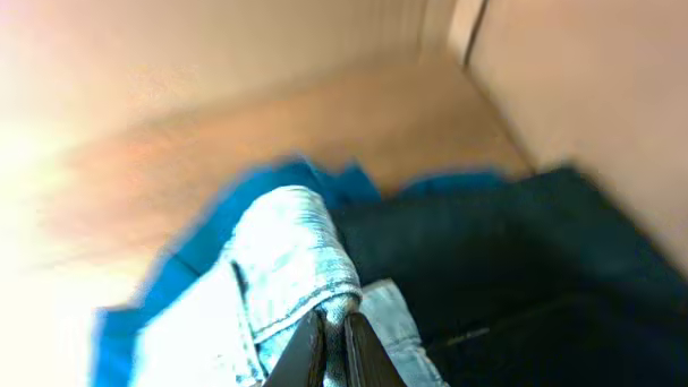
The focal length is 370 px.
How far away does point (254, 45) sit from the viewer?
0.344m

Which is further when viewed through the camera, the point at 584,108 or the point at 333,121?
the point at 333,121

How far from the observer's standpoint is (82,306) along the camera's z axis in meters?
0.294

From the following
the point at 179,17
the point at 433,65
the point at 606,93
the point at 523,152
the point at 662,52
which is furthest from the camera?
the point at 433,65

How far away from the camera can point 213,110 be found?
1.230ft

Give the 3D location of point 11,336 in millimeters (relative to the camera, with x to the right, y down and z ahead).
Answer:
(-263, 113, 286)

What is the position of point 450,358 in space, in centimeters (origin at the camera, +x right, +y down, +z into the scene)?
(6.3, 9.8, 21.9)

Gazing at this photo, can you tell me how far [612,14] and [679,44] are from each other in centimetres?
4.6

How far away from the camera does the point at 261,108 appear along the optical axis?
37.2 cm

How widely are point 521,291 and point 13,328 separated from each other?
384 mm

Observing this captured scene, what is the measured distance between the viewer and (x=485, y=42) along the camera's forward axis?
0.356 meters

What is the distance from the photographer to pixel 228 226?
280mm

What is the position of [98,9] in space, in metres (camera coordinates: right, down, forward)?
(-0.185, -0.139, 0.272)

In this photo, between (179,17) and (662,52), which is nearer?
(662,52)

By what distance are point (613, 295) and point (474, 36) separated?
0.873 feet

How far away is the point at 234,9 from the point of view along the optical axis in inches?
12.17

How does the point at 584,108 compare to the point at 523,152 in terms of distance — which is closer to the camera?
the point at 584,108

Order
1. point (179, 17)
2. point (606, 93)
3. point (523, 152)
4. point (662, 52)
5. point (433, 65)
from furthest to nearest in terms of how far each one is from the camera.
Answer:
point (433, 65) → point (523, 152) → point (179, 17) → point (606, 93) → point (662, 52)

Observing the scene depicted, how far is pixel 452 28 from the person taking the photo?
392 mm

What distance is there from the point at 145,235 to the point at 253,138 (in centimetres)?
13.0

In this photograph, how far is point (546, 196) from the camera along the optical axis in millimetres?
259

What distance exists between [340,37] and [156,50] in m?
0.171

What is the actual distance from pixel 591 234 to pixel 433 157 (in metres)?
0.136
